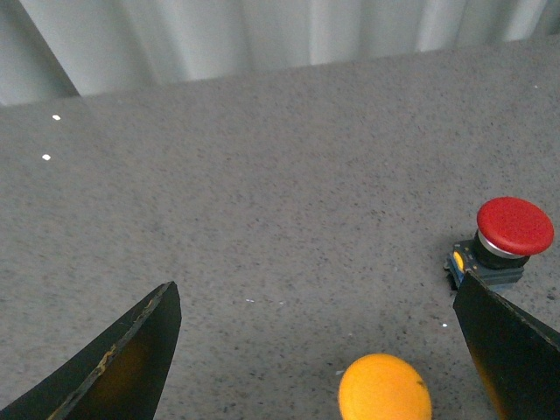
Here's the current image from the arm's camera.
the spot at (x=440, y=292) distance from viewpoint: 9.9 inches
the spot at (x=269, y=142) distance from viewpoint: 15.1 inches
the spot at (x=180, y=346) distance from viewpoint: 9.8 inches
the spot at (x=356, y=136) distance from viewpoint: 14.7 inches
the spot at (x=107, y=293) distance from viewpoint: 11.2 inches
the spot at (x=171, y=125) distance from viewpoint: 16.8 inches
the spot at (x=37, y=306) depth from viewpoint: 11.2 inches
